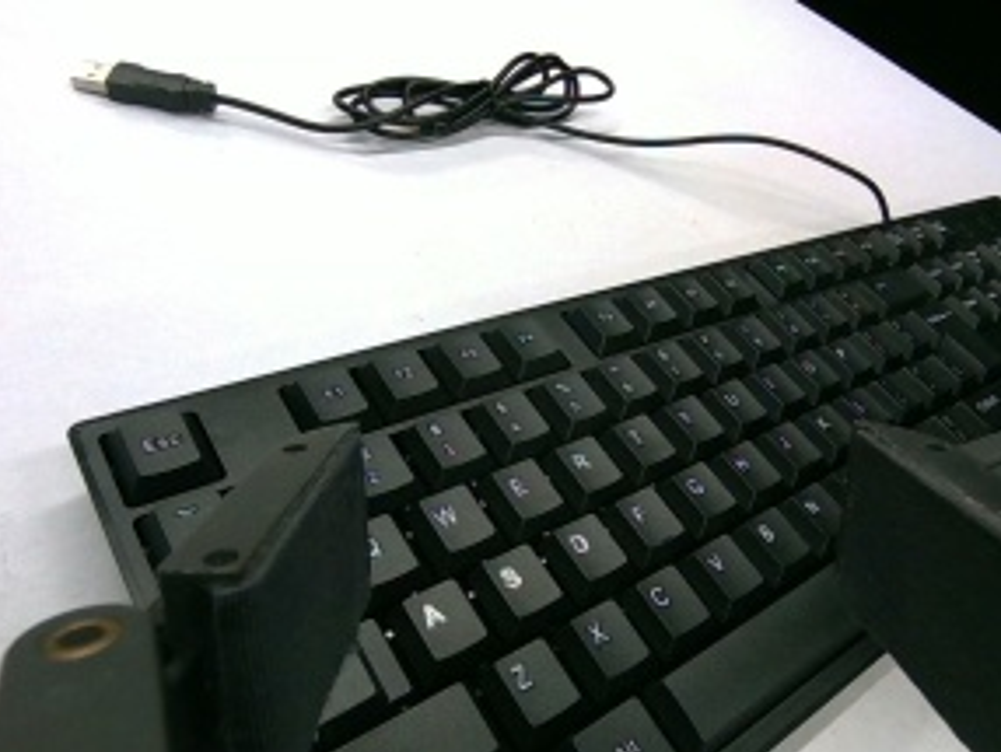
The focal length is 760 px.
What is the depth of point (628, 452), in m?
0.192
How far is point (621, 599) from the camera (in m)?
0.168
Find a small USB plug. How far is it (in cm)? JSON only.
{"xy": [134, 85], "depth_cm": 26.4}
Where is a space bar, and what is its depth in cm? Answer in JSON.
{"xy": [761, 662], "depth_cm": 16.5}
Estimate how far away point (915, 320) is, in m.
0.276
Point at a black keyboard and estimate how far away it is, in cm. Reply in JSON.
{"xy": [610, 634], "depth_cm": 15.7}
